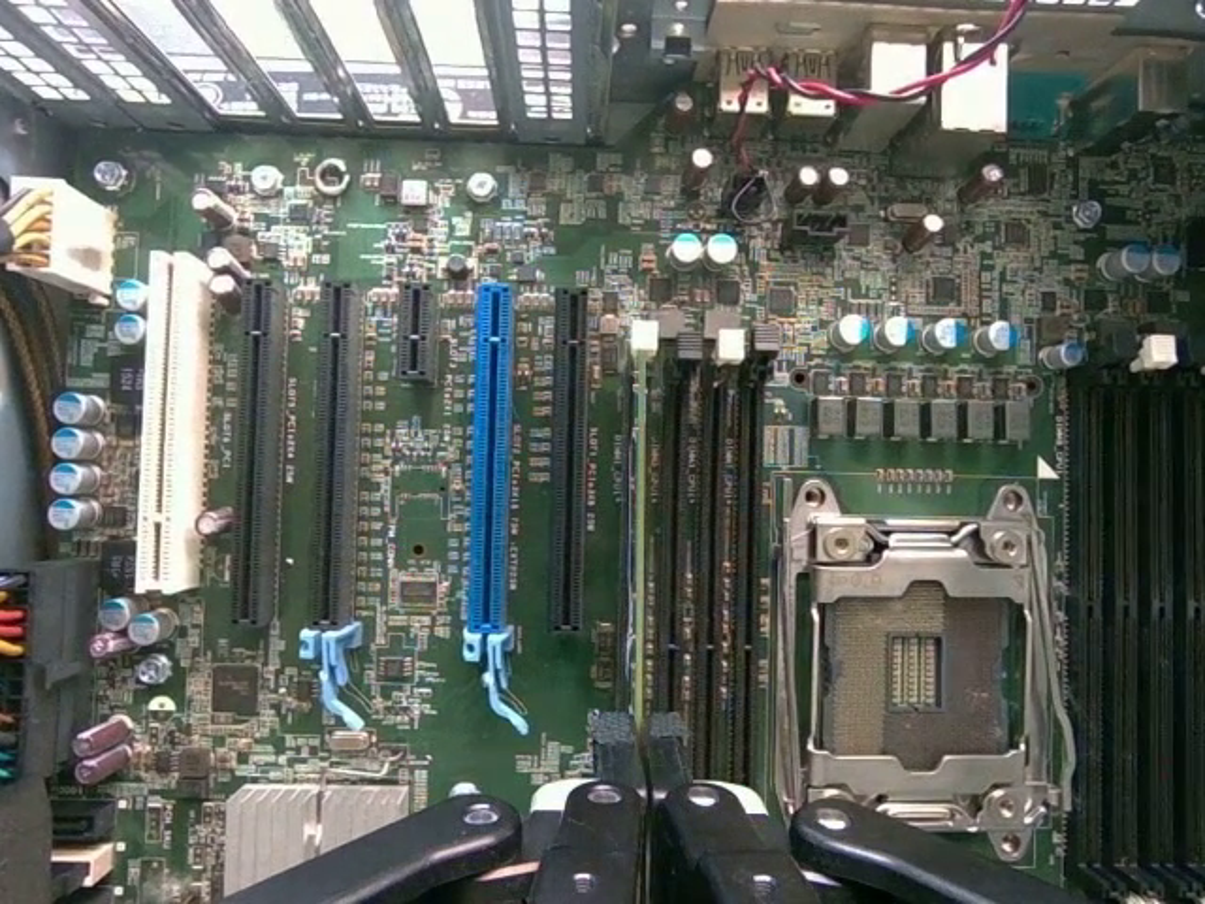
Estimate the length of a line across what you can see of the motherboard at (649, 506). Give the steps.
Real size ~ 27.2 cm
Edge pixels: (69, 520), (1071, 496)
Size in the image = sqrt((1071 - 69)**2 + (520 - 496)**2) = 1002 px
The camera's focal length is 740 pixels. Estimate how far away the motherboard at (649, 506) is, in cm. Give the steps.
Distance from the camera = focal length * real size / size in the image = 740 * 27.2 / 1002 = 20.1 cm
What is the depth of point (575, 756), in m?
0.20
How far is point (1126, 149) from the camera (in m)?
0.21
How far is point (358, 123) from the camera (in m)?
0.20
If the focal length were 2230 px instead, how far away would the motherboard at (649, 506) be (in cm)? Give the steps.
Distance from the camera = focal length * real size / size in the image = 2230 * 27.2 / 1002 = 60.5 cm
